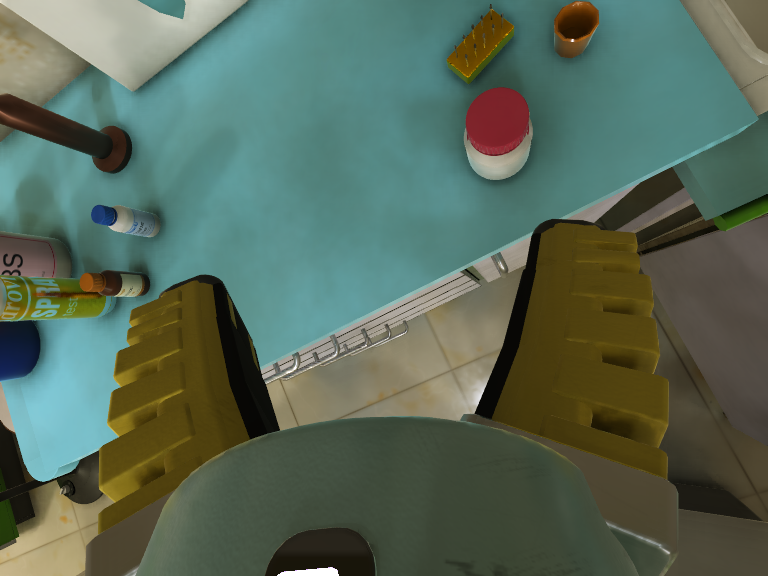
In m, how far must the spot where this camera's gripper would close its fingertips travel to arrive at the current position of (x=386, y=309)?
0.540

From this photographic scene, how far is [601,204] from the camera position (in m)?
0.581

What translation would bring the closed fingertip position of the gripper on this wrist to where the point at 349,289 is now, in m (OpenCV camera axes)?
(-0.035, -0.003, 0.300)

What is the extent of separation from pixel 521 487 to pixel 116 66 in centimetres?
61.5

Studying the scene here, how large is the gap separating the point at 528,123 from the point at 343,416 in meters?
1.261

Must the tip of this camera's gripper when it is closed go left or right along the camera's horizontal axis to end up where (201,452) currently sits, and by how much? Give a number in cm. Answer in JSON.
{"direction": "left", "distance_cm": 2.9}

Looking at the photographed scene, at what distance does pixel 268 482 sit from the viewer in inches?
1.64

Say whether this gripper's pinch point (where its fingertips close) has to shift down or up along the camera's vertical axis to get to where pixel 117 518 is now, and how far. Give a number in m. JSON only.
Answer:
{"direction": "down", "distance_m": 0.030}

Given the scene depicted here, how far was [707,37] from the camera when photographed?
345 mm

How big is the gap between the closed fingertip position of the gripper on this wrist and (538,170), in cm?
30.9

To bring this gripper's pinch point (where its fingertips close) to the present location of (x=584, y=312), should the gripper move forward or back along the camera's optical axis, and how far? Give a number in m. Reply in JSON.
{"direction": "back", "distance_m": 0.042}

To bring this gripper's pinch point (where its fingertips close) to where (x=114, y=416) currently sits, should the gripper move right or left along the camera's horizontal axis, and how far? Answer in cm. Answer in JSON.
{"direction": "left", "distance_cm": 5.0}

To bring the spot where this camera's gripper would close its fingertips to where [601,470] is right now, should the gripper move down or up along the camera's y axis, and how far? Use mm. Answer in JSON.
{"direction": "down", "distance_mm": 19}

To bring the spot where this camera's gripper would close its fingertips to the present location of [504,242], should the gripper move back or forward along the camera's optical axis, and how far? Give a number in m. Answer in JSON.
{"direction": "forward", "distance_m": 0.255}

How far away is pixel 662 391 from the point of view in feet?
0.199

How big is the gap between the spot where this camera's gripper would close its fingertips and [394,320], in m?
0.858

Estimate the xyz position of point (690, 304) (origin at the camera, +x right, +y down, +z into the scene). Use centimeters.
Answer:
(69.1, 3.7, 89.6)

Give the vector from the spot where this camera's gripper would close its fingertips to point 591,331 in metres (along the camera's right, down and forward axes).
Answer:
(0.039, 0.004, -0.046)

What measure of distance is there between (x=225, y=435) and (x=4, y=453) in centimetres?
256.0

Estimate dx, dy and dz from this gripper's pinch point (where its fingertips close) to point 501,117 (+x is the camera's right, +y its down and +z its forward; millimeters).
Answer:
(91, -135, 187)
